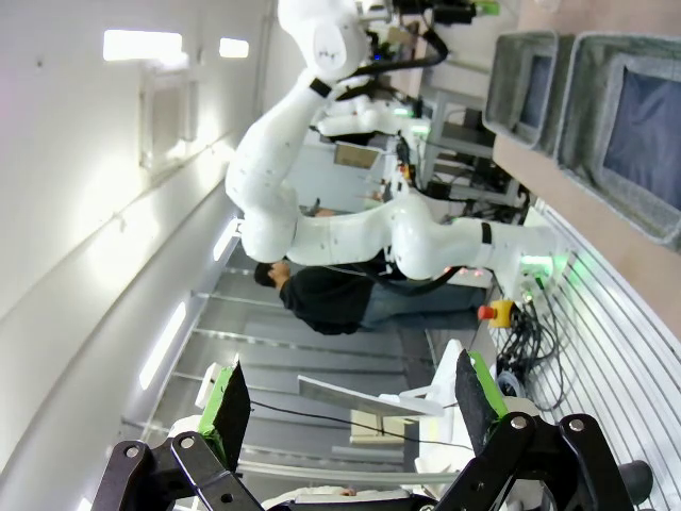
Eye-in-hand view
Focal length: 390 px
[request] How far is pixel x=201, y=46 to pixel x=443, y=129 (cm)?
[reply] 255.9 cm
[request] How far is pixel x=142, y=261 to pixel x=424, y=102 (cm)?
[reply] 241.9 cm
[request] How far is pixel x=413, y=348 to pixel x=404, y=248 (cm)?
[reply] 381.9 cm
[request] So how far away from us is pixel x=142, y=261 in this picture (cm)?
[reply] 288.5 cm
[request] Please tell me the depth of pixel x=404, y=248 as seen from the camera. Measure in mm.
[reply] 791 mm
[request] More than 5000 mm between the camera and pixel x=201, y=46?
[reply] no
